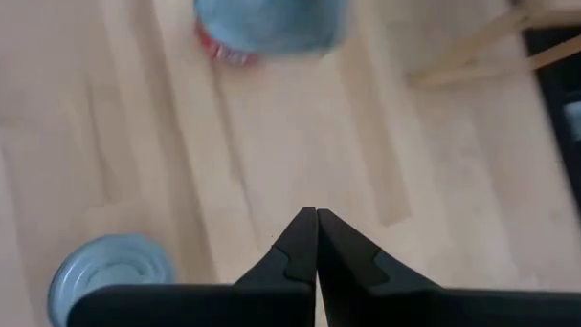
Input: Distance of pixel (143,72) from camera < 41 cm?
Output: yes
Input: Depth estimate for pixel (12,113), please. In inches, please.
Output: approx. 10.0 in
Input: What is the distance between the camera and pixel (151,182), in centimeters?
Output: approx. 28.2 cm
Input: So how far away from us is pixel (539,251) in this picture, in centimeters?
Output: approx. 43.2 cm
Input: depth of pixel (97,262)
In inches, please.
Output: approx. 9.1 in
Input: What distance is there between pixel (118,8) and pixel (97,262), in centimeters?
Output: approx. 23.4 cm
